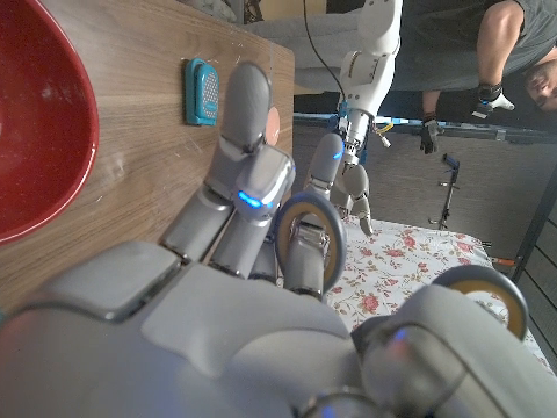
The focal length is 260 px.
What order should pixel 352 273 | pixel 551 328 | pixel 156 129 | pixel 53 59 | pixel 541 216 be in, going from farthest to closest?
pixel 541 216, pixel 551 328, pixel 352 273, pixel 156 129, pixel 53 59

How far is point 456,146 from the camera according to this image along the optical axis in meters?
2.264

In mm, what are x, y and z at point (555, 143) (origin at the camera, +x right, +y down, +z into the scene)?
(2191, -478, 1963)

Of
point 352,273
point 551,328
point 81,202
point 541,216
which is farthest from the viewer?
point 541,216

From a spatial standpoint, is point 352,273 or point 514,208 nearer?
point 352,273

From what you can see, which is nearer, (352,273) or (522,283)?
(352,273)

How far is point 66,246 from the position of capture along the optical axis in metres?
0.267

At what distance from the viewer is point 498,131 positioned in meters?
2.112

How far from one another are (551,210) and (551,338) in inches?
30.36

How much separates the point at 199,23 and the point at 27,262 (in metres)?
0.380

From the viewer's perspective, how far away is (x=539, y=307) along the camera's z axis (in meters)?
1.614

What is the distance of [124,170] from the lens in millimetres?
322

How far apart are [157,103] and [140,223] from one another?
15.0 centimetres

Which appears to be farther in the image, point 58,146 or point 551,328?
point 551,328

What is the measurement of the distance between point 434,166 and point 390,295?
5.609ft

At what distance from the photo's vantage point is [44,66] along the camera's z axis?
21.0cm

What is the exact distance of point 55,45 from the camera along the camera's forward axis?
20.1 cm

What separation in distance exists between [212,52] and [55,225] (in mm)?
356

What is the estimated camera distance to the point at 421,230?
1.239m

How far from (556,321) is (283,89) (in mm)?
2040

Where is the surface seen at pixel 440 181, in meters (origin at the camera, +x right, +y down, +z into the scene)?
(1.380, -0.212, 2.146)

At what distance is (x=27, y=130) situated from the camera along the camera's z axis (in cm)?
21.9

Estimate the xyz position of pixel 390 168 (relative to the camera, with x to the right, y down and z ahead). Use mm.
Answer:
(989, -323, 2242)
